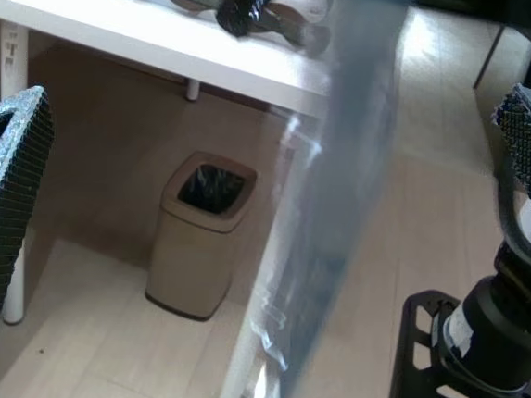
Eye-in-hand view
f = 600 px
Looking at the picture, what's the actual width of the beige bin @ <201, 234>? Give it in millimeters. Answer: Around 172 mm, I'd say.
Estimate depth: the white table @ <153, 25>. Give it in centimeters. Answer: Around 80.0 cm.
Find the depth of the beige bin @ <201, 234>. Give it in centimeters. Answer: The depth is 117.3 cm.
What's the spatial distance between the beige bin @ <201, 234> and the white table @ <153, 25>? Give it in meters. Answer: Approximately 0.509 m.
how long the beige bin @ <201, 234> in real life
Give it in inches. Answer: About 14.2 in.
